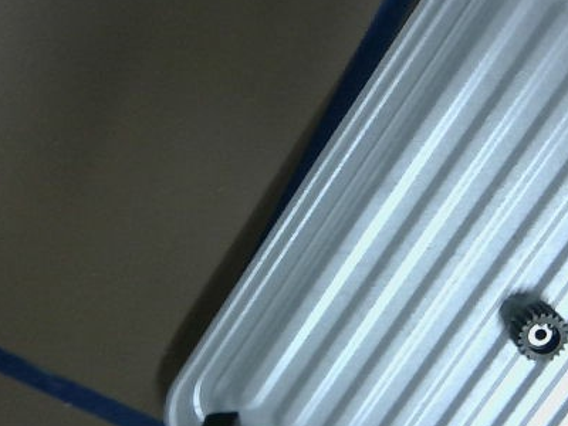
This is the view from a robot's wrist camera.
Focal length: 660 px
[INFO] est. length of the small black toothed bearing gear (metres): 0.028
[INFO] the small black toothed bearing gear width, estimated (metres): 0.020
